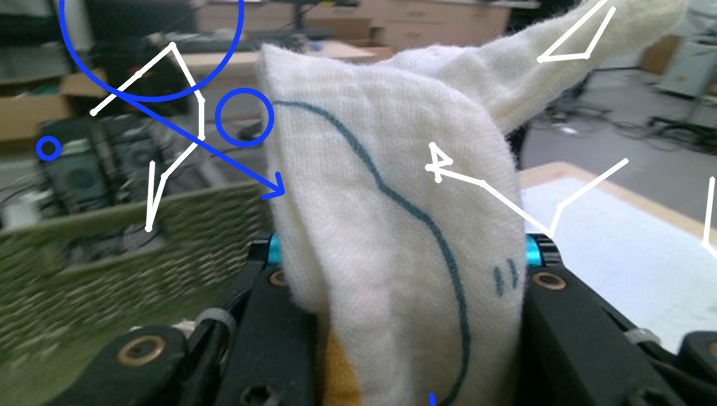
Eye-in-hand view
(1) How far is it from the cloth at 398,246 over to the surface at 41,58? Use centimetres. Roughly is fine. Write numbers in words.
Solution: Three hundred six centimetres.
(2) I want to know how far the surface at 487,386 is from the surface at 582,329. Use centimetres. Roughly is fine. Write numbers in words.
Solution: Two centimetres.
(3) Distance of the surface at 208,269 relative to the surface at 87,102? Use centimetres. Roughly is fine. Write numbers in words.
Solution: Two hundred twenty-four centimetres.
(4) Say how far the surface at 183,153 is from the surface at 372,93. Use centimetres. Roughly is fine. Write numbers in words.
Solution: Two hundred nineteen centimetres.
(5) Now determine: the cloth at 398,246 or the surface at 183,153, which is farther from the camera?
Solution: The surface at 183,153.
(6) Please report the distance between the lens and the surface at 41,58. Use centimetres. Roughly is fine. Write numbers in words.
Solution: Two hundred twenty-four centimetres.
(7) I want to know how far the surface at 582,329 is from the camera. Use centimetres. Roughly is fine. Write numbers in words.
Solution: Six centimetres.
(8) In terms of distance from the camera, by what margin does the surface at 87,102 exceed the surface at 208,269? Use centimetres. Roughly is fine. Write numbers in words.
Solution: One hundred sixty-six centimetres.
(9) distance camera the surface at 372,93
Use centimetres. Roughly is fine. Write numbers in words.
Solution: Seven centimetres.
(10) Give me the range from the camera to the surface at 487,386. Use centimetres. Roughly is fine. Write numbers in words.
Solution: Seven centimetres.
